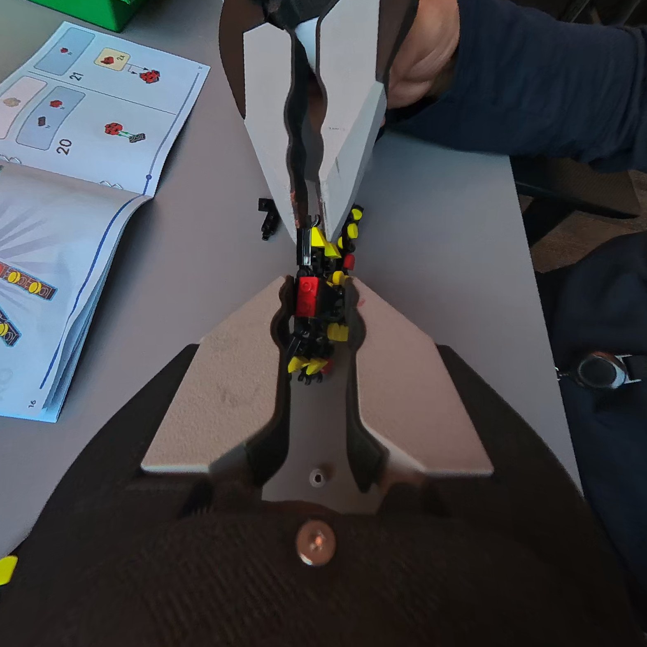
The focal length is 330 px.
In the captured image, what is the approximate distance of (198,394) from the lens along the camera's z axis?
0.260ft

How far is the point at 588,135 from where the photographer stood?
28.5cm

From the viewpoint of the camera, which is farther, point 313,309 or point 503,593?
point 313,309

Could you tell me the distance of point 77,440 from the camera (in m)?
0.14

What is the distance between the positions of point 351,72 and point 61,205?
153 millimetres

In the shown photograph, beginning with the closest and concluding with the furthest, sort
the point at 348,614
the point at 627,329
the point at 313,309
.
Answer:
the point at 348,614 → the point at 313,309 → the point at 627,329

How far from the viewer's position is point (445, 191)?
10.13 inches

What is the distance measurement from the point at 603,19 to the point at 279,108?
4.942 feet

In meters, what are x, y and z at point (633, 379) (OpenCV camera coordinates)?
(0.215, 0.038, 0.235)

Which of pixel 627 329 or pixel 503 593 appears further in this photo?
pixel 627 329

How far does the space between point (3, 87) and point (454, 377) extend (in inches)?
11.65

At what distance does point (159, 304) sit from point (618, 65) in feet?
1.26

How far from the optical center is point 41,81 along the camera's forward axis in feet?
0.66

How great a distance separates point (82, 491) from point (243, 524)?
0.03m

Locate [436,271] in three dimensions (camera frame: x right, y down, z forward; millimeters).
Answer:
(77, -37, 227)

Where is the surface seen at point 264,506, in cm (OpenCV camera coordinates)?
(-2.7, 8.2, 15.3)

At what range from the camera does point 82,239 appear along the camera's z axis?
0.519 feet

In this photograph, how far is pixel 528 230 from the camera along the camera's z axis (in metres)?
0.48

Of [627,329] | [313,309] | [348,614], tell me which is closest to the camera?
[348,614]

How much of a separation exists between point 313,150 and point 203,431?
0.560 ft

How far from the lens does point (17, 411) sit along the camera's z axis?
13.5 cm

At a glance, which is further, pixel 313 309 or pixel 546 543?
pixel 313 309

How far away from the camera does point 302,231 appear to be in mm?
143
